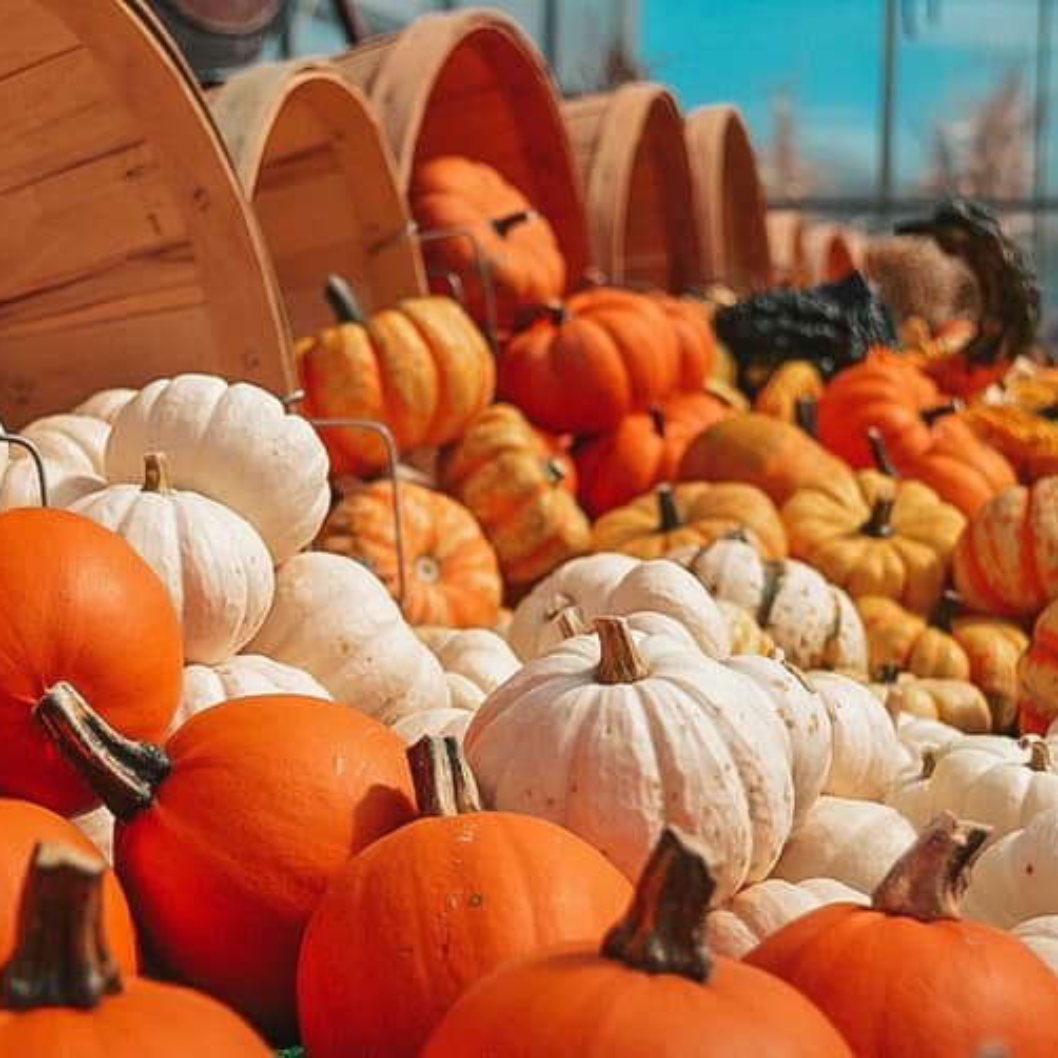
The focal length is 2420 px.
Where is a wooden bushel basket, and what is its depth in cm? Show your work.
Position in the image: (319, 186)
Opposite edges: (264, 66), (374, 306)
Size in pixels = √((374 - 264)² + (306 - 66)²) = 264 px
True size ≈ 19.3 cm
Distance from the camera = focal length · true size / size in pixels = 2420 · 19.3 / 264 = 176.9 cm
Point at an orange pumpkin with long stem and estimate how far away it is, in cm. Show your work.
Position in the image: (239, 829)
Opposite edges: (209, 711), (289, 1035)
Size in pixels = √((289 - 209)² + (1035 - 711)²) = 334 px
True size ≈ 11.7 cm
Distance from the camera = focal length · true size / size in pixels = 2420 · 11.7 / 334 = 84.8 cm
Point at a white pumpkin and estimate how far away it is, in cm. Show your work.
Position in the image: (641, 753)
Opposite edges: (485, 702), (793, 799)
Size in pixels = √((793 - 485)² + (799 - 702)²) = 323 px
True size ≈ 12.0 cm
Distance from the camera = focal length · true size / size in pixels = 2420 · 12.0 / 323 = 89.9 cm
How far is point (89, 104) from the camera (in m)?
1.298
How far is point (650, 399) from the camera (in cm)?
191.6
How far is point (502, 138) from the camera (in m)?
2.215
